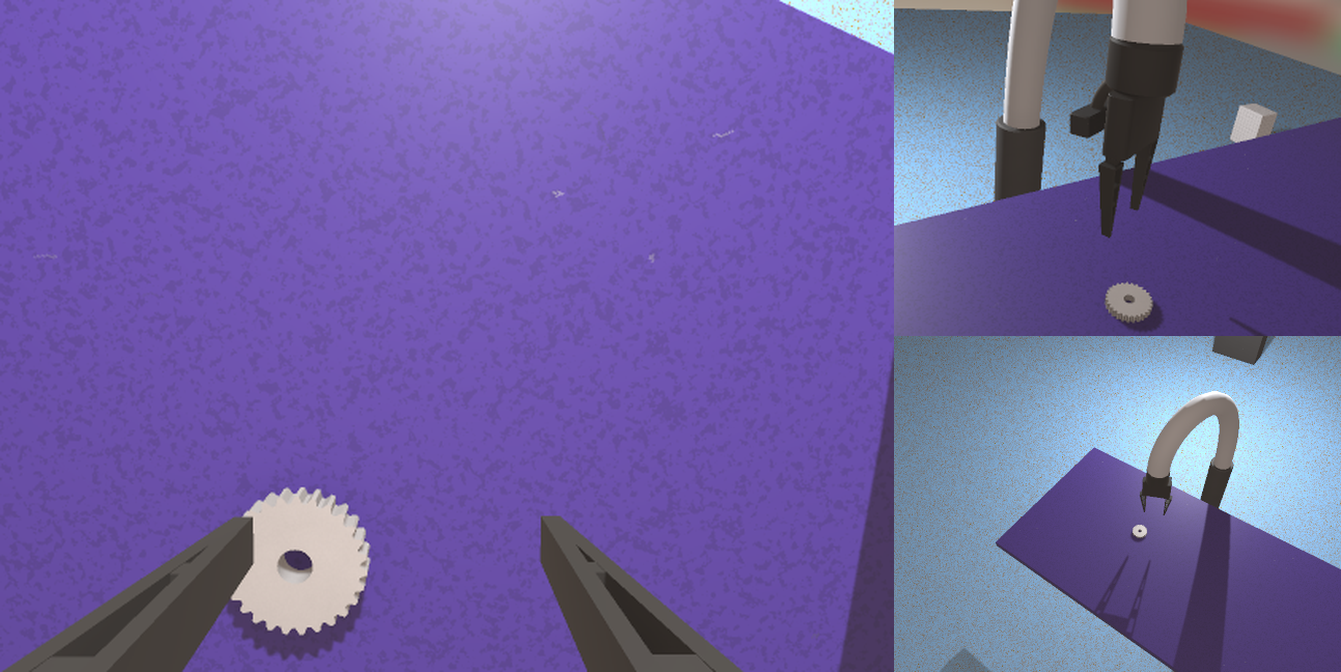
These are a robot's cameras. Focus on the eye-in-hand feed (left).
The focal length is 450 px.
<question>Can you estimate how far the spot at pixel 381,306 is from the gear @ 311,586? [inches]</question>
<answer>The distance is about 4.1 inches.</answer>
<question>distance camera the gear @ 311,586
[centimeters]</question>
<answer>Somewhere near 16.0 centimeters.</answer>
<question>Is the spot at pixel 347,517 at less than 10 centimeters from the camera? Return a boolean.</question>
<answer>false</answer>
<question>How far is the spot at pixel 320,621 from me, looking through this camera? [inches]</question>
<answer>About 6.4 inches from the camera.</answer>
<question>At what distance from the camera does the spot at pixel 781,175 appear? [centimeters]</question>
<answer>It's roughly 16.6 centimeters from the lens.</answer>
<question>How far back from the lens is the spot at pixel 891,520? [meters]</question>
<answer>Maybe 0.179 meters.</answer>
